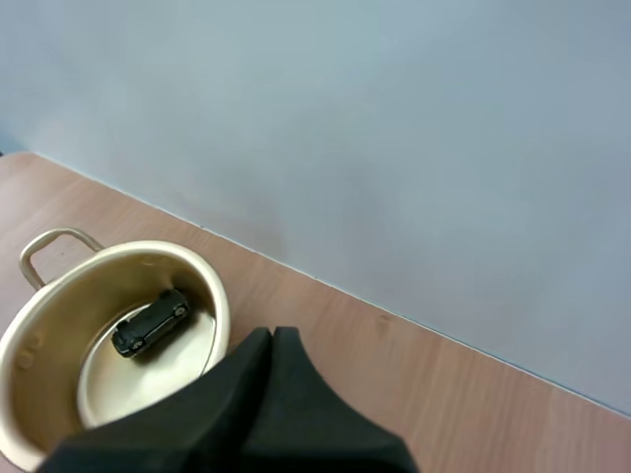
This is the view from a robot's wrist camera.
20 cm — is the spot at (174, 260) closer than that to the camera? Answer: no
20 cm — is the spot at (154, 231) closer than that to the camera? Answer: no
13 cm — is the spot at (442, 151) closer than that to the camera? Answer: no
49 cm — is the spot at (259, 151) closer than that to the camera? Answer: yes
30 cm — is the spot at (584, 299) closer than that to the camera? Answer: yes
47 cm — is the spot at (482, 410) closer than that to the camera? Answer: yes
